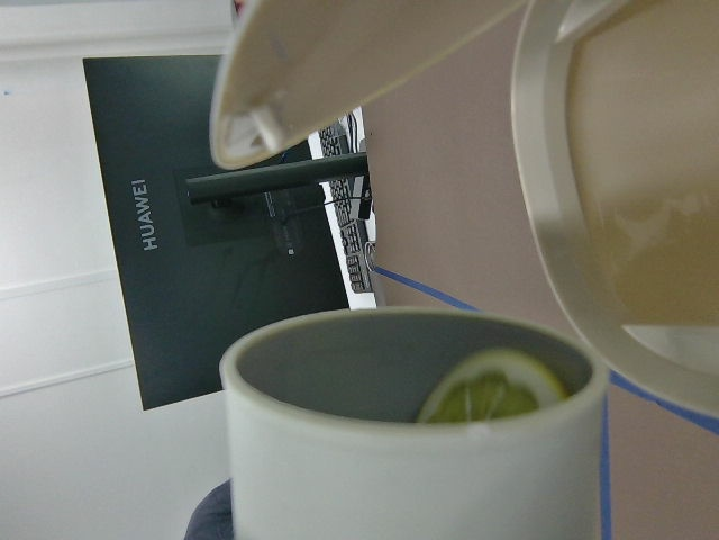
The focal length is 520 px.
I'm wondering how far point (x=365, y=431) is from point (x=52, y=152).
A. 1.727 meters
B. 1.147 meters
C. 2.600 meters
C. 2.600 meters
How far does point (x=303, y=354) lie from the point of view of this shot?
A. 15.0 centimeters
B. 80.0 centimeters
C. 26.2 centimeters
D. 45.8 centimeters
A. 15.0 centimeters
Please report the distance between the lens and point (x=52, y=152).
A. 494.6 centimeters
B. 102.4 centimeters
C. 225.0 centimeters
C. 225.0 centimeters
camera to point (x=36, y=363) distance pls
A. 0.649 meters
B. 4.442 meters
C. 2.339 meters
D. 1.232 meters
C. 2.339 meters
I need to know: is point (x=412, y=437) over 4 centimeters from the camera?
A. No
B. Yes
B. Yes
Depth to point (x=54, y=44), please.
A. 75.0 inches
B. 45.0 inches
A. 75.0 inches
